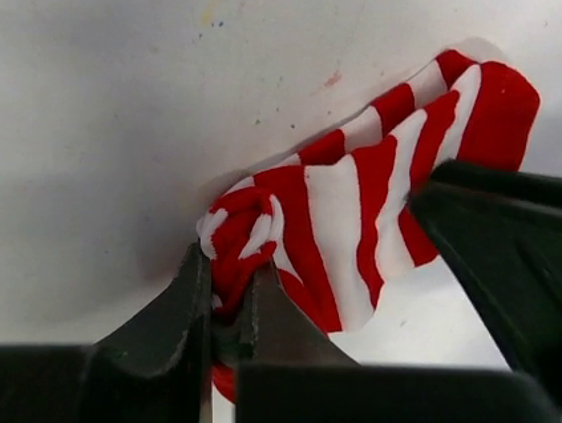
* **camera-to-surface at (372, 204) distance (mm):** 175
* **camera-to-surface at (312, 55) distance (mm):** 147
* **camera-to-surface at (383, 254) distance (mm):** 194
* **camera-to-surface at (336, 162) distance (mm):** 162
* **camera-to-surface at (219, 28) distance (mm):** 127
